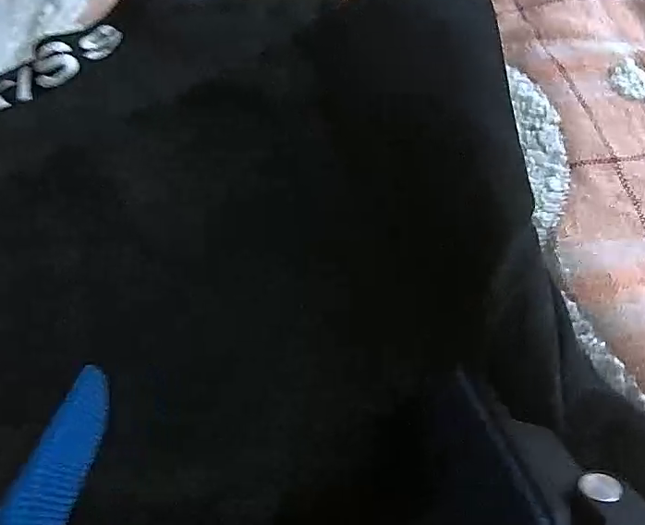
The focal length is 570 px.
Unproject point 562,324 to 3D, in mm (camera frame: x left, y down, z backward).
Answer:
(-52, 14, -115)

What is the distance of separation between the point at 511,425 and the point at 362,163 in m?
0.086

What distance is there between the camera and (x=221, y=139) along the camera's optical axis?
0.173 m

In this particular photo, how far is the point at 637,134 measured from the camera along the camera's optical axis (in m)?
0.150

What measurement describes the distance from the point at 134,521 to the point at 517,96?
161mm

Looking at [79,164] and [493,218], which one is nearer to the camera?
[493,218]

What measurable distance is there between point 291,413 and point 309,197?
5.9 cm

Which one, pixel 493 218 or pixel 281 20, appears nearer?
pixel 493 218

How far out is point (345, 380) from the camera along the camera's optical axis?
0.420 feet

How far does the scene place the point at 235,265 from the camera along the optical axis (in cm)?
15.1

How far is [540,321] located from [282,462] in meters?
0.065

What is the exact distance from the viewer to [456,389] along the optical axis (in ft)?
0.341

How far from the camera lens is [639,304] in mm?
125

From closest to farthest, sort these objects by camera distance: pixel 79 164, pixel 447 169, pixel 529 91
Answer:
pixel 447 169 → pixel 529 91 → pixel 79 164

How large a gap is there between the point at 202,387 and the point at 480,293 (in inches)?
2.75

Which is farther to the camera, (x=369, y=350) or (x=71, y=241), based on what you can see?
(x=71, y=241)

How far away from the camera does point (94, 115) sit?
19.6 cm

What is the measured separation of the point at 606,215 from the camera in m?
0.139

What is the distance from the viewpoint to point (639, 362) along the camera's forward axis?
0.384ft

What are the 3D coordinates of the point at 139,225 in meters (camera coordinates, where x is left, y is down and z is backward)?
(0.055, -0.011, -0.165)

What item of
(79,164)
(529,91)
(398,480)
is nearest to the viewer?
(398,480)

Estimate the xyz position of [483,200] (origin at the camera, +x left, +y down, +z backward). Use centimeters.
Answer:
(-3.8, -1.4, -12.9)

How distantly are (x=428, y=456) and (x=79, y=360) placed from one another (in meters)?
0.097
